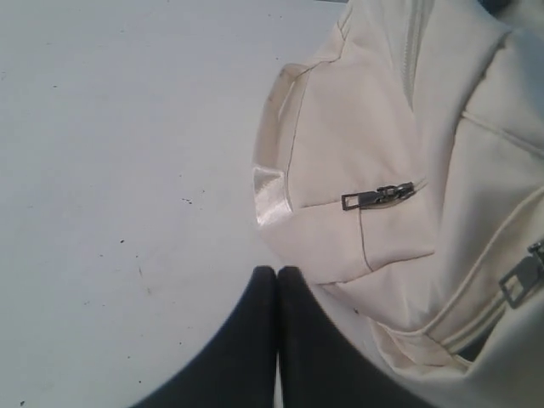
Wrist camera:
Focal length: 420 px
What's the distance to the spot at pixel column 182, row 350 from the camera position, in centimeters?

24.5 centimeters

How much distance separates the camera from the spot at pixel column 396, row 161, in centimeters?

26.9 centimeters

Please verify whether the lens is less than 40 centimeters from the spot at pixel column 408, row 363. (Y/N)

Y

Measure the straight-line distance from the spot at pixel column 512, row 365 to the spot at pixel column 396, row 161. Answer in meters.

0.138 meters

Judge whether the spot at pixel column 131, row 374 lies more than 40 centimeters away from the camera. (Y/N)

N

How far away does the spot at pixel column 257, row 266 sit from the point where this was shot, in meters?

0.289 meters

